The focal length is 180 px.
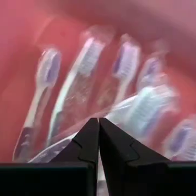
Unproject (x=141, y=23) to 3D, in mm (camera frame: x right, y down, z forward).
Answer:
(33, -56, 136)

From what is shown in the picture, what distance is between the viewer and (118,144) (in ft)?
0.237

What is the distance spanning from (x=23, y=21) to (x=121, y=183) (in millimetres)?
143

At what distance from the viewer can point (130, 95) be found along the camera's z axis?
138 mm

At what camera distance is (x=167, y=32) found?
0.134m

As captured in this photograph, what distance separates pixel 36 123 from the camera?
0.136 meters

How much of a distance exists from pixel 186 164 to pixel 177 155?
111 mm

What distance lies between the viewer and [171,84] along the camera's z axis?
14.7 cm

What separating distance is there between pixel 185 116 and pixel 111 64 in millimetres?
71

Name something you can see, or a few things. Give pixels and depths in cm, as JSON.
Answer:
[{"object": "wrapped toothbrush", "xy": [130, 111], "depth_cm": 11.8}]

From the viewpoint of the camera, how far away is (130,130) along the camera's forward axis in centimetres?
11.7

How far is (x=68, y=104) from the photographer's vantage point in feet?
0.447

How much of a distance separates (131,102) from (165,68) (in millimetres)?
47

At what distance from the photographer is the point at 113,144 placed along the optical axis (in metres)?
0.074

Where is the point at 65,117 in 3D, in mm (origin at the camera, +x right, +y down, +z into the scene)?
(-25, 15, 134)
